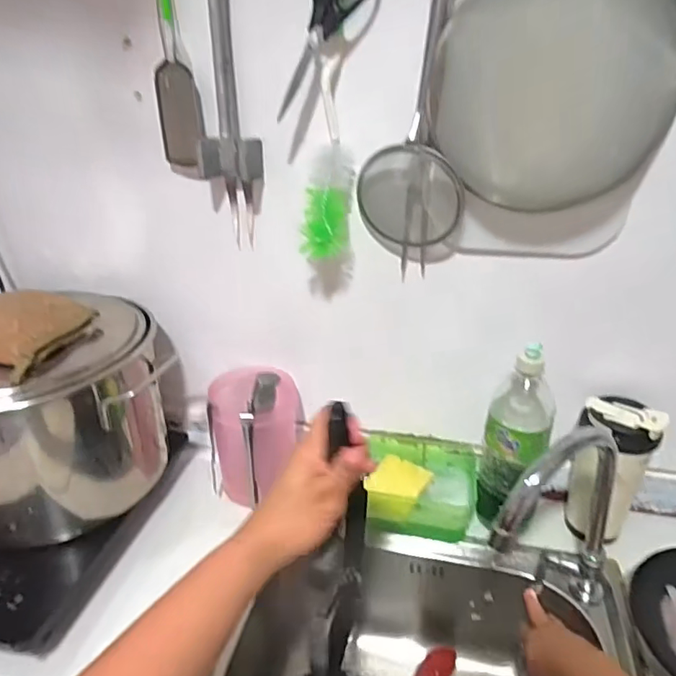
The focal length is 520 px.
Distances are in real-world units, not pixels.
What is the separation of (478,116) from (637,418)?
0.384 metres

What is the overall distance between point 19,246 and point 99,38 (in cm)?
32.9

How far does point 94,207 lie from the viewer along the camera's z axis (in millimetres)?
711

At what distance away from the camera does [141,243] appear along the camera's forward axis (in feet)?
2.379

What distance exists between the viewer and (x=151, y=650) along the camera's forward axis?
29.9cm

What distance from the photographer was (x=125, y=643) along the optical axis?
0.304 m

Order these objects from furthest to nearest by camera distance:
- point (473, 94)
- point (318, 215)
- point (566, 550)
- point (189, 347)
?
point (189, 347) > point (566, 550) > point (318, 215) > point (473, 94)

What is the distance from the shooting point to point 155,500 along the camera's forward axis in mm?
738

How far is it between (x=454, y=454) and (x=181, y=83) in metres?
0.581

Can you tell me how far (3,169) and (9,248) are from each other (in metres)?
0.118

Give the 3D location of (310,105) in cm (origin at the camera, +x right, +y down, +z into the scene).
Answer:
(-3.1, -26.1, 58.7)

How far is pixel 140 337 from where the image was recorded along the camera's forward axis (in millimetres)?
669

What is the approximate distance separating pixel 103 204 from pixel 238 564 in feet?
1.802

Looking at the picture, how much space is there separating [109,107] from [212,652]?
0.597m

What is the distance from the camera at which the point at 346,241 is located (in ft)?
2.121

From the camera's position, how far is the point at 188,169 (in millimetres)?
635

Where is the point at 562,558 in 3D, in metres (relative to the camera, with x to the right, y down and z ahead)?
(0.272, 0.267, 0.634)

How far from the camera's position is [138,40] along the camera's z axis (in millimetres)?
581

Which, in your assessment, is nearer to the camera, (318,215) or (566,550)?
(318,215)

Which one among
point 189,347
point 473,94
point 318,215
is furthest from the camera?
point 189,347

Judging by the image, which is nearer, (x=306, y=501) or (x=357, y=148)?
(x=306, y=501)

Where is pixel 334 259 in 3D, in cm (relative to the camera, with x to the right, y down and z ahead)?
(-0.4, -9.9, 66.0)
